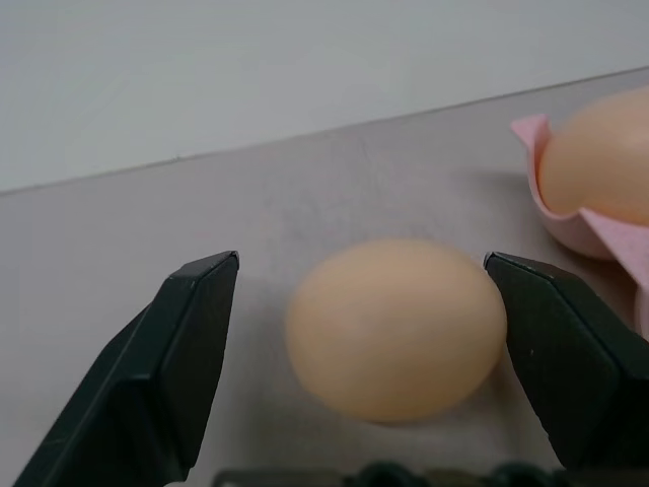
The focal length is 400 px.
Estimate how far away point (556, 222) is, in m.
0.105
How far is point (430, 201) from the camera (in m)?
0.133
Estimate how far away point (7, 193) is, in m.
0.139
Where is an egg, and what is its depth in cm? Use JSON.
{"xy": [398, 322], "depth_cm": 7.2}
